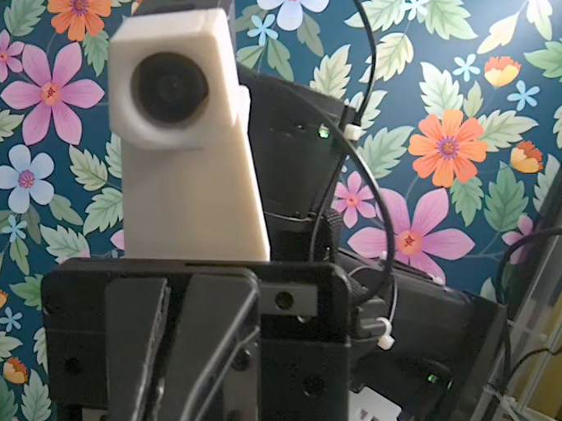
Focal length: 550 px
Find which of pixel [329, 339] and pixel [474, 318] lies farther from the camera. Tell me briefly.
Pixel [474, 318].
I'm wondering how far pixel [229, 192] is from pixel [82, 212]. No need to be exact. Tell me briefly.
I'd say 60 cm.
How far from the camera would you say pixel [229, 192] is? No need to be exact. Tell me briefly.
Approximately 18 cm.
